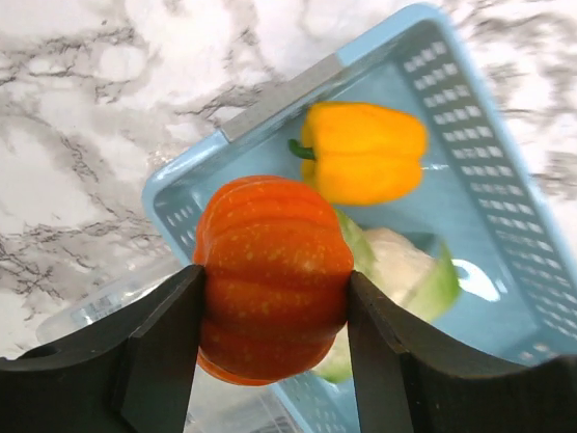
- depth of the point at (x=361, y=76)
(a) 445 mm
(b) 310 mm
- b
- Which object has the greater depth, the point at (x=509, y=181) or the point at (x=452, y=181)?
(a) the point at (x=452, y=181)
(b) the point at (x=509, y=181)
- a
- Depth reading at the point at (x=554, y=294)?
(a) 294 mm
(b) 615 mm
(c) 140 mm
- a
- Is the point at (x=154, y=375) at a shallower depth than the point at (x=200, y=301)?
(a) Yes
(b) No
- a
